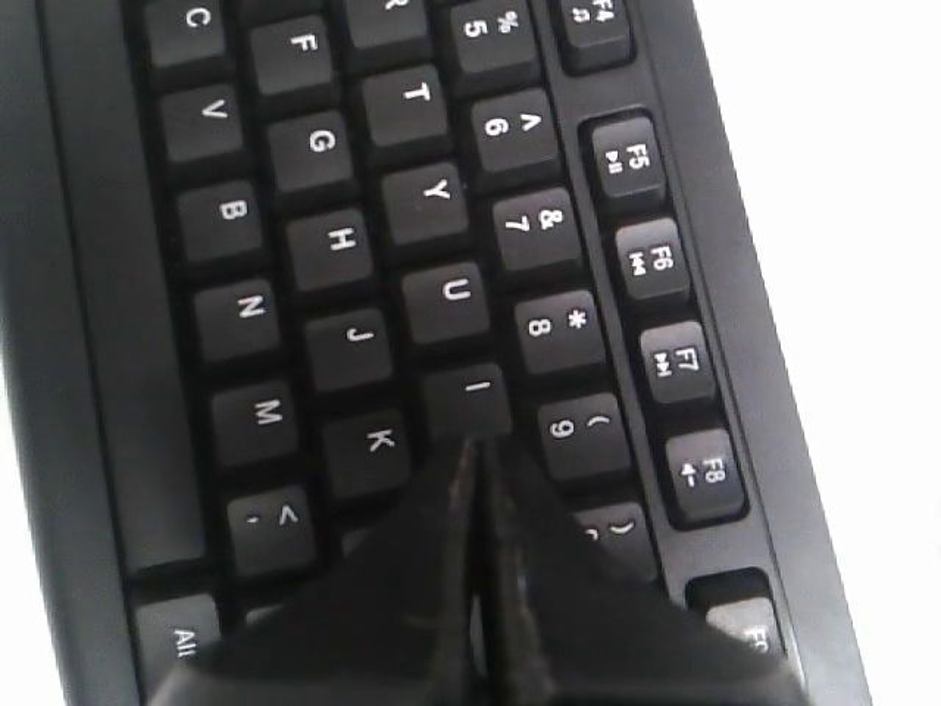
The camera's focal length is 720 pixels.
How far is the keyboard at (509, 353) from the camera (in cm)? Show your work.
Physical size ≈ 12.8 cm
Edges: (90, 353), (778, 353)
Size in the image = 778 − 90 = 688 px
Distance = focal length × physical size ÷ size in the image = 720 × 12.8 ÷ 688 = 13.4 cm
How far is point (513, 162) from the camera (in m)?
0.136
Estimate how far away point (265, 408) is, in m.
0.133
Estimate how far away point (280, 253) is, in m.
0.139
